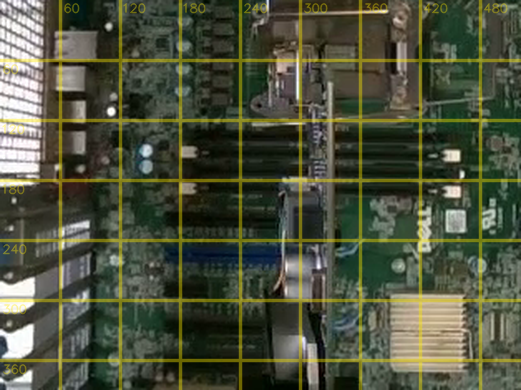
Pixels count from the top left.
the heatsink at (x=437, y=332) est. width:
43 millimetres
